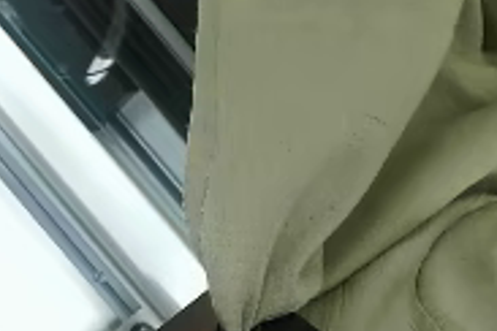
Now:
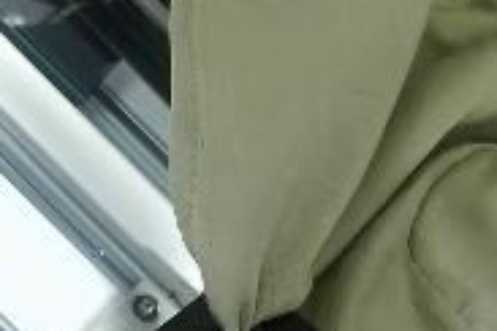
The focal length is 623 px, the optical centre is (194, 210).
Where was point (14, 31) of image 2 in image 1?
[37, 52]
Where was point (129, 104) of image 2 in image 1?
[144, 135]
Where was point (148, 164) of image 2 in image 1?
[158, 194]
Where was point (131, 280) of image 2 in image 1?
[131, 308]
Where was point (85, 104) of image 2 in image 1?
[101, 131]
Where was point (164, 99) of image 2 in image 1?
[180, 133]
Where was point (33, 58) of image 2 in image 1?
[54, 81]
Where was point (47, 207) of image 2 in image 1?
[53, 228]
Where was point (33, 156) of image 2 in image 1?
[44, 177]
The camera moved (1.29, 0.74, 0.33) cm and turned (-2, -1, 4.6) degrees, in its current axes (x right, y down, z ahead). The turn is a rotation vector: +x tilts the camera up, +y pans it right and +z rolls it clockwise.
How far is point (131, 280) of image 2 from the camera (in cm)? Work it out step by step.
In image 1: (131, 308)
Lens distortion: small
Without the rotation = (131, 308) rotated by (2, 1, -4.6) degrees = (149, 290)
Parallax in x = 149 − 131 = 18 px
Pixels from centre = 149 − 194 = -45 px
Depth = (focal length × move right − pixels from centre × move ahead) / parallax = (623 × 1.29 − (-45) × 0.33) / 18 = (803.67 − (-14.85)) / 18 = 818.52 / 18 = 45.5 cm
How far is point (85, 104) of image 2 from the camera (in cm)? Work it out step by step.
In image 1: (101, 131)
Lens distortion: small
Without the rotation = (101, 131) rotated by (2, 1, -4.6) degrees = (105, 116)
Parallax in x = 105 − 85 = 20 px
Pixels from centre = 105 − 194 = -89 px
Depth = (focal length × move right − pixels from centre × move ahead) / parallax = (623 × 1.29 − (-89) × 0.33) / 20 = (803.67 − (-29.37)) / 20 = 833.04 / 20 = 41.7 cm
